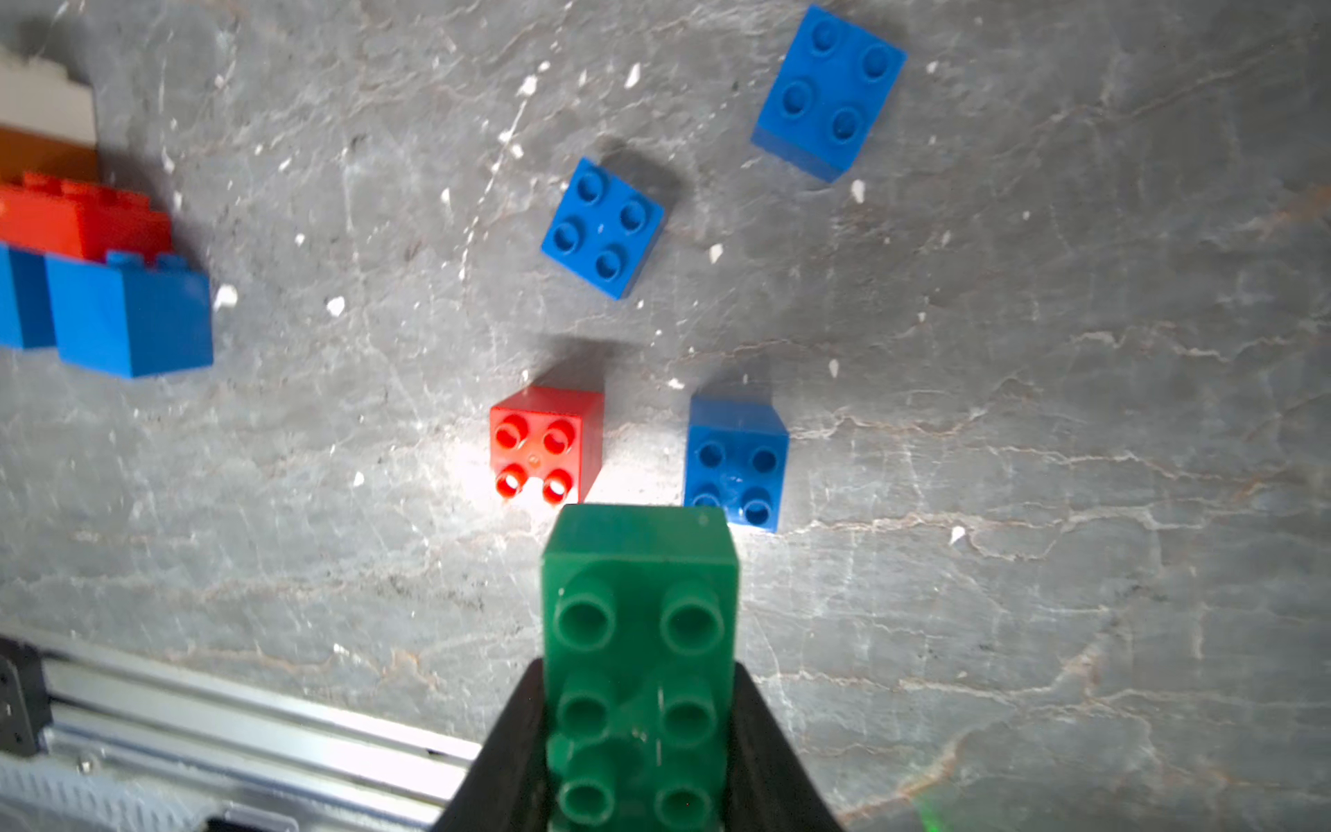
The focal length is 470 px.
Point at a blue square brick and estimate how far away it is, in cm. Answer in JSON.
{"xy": [737, 431], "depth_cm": 14.8}
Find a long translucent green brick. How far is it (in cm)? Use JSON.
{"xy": [640, 570], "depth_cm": 6.9}
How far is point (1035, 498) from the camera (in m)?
0.175
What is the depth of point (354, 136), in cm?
17.7
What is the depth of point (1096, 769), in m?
0.198
